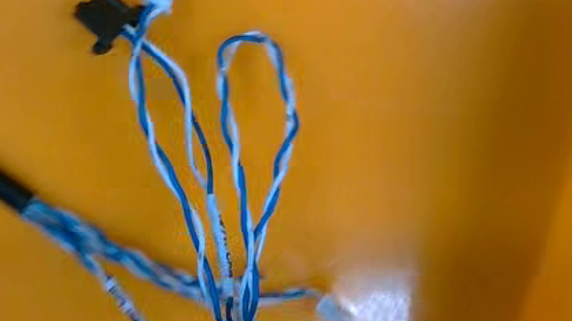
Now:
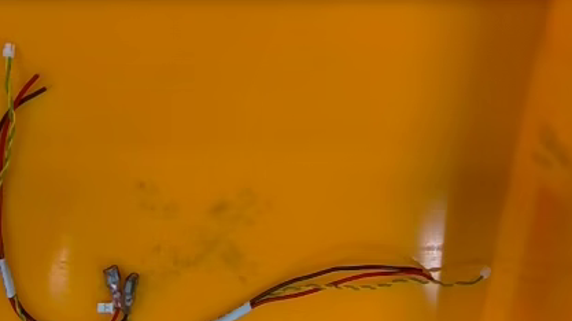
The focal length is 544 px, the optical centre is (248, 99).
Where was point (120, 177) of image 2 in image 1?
out of view
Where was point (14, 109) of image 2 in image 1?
out of view
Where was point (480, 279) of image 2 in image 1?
out of view
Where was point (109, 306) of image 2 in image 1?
out of view
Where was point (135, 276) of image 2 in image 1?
out of view
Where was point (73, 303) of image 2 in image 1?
out of view
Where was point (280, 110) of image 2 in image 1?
out of view
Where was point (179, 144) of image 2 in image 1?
out of view
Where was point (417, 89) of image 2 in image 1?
out of view
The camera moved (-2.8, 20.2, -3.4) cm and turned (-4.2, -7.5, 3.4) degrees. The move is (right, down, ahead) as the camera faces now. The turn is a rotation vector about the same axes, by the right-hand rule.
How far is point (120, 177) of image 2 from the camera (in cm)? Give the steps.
Match in image 1: out of view, so can't triangulate
Estimated depth ≈ 24.9 cm
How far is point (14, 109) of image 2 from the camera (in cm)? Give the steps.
Match in image 1: out of view, so can't triangulate
Estimated depth ≈ 23.5 cm
